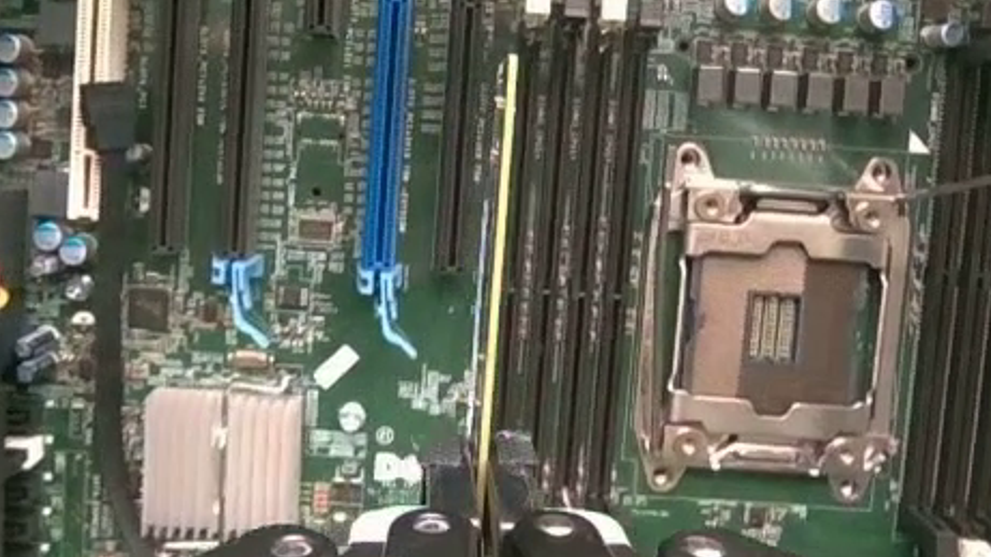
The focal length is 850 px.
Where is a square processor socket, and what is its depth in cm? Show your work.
Pixel: (781, 381)
Edge pixels: (763, 472), (783, 187)
Span in pixels = √((783 - 763)² + (472 - 187)²) = 286 px
Real span ≈ 8.3 cm
Depth = focal length · real span / span in pixels = 850 · 8.3 / 286 = 24.7 cm
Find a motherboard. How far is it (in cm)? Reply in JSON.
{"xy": [547, 119], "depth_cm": 24.3}
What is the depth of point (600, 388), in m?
0.245
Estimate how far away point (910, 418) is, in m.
0.250
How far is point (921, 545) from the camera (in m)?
0.244
